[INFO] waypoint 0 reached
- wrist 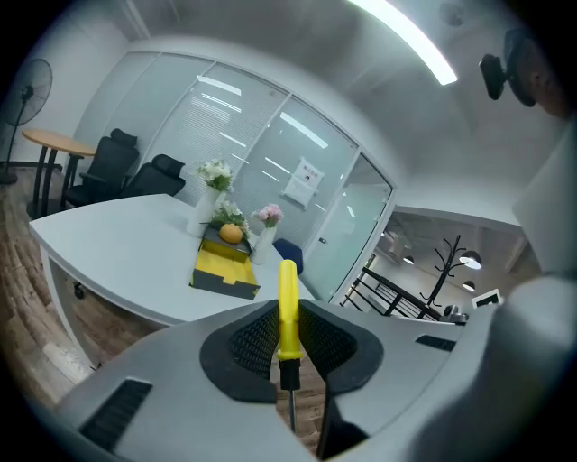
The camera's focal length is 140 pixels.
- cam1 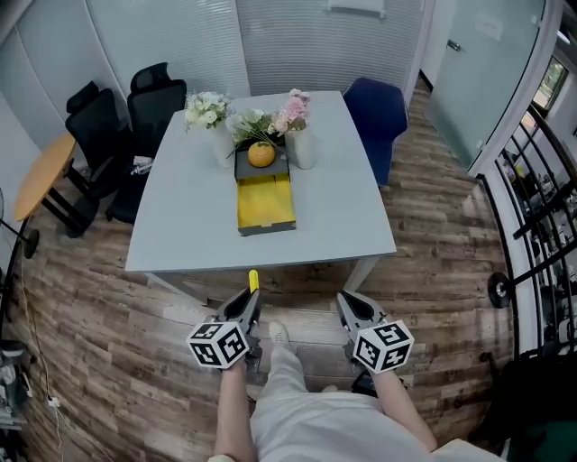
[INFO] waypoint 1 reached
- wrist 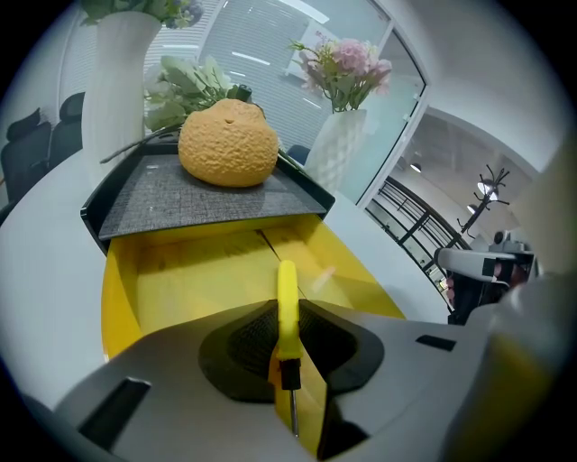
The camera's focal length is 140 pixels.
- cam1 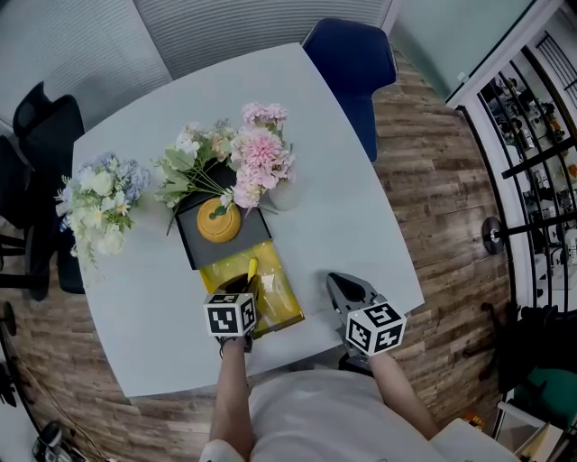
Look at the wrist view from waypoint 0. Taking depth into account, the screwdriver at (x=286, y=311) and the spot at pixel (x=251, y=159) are 1.53 meters apart.
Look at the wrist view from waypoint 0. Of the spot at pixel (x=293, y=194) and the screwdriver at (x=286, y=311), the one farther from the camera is the spot at pixel (x=293, y=194).
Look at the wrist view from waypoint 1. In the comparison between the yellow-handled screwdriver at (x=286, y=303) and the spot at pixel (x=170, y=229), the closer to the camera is the spot at pixel (x=170, y=229).
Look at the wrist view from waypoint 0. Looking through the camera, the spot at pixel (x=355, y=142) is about 1.51 meters away.
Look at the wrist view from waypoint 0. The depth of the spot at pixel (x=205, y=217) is 0.55 meters.
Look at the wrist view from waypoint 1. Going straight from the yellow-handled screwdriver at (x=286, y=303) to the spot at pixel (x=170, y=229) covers 0.10 meters.
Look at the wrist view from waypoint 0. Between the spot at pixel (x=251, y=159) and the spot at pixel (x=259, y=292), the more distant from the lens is the spot at pixel (x=251, y=159).
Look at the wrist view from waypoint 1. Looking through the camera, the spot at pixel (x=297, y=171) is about 0.18 meters away.
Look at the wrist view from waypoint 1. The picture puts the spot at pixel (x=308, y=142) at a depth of 0.97 meters.
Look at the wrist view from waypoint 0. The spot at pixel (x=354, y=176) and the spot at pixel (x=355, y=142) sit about 0.63 meters from each other.
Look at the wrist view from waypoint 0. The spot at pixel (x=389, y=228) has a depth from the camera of 3.45 meters.
